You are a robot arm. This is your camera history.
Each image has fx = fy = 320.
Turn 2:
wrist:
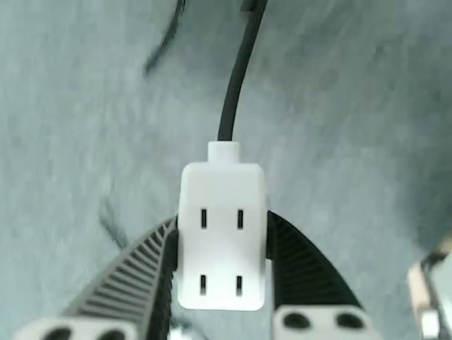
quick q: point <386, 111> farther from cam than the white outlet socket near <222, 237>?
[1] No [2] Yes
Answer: [2] Yes
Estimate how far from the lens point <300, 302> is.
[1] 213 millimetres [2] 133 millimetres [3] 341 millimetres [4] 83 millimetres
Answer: [4] 83 millimetres
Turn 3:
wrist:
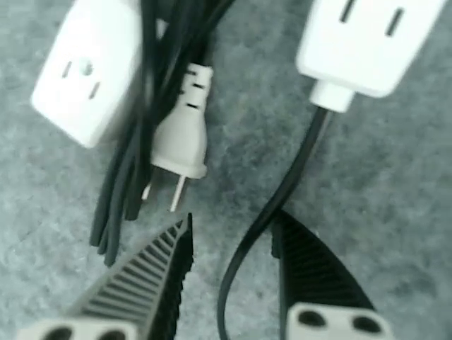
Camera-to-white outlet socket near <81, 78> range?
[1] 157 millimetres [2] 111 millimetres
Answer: [2] 111 millimetres
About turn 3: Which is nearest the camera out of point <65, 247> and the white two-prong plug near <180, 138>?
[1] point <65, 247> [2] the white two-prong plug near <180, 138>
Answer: [2] the white two-prong plug near <180, 138>
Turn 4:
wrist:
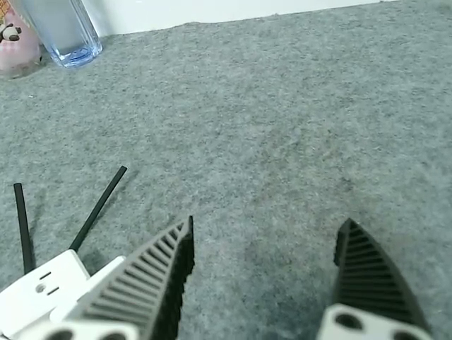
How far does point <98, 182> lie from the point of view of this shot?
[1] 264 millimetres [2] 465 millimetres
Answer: [1] 264 millimetres
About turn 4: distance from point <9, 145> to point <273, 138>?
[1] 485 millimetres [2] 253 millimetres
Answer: [2] 253 millimetres
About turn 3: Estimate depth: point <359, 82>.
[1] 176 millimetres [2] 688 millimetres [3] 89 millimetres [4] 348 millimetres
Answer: [3] 89 millimetres
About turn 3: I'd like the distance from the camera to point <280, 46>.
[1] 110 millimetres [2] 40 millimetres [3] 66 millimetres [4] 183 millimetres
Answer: [1] 110 millimetres
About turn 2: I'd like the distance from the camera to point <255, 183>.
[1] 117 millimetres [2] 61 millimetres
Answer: [1] 117 millimetres
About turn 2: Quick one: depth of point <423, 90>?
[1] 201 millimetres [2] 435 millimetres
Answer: [1] 201 millimetres
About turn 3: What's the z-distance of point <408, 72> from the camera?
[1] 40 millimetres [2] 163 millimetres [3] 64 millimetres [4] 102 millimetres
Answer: [4] 102 millimetres
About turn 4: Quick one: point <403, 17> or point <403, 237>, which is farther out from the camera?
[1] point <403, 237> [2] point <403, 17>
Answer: [2] point <403, 17>
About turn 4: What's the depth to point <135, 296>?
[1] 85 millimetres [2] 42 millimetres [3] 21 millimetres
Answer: [1] 85 millimetres
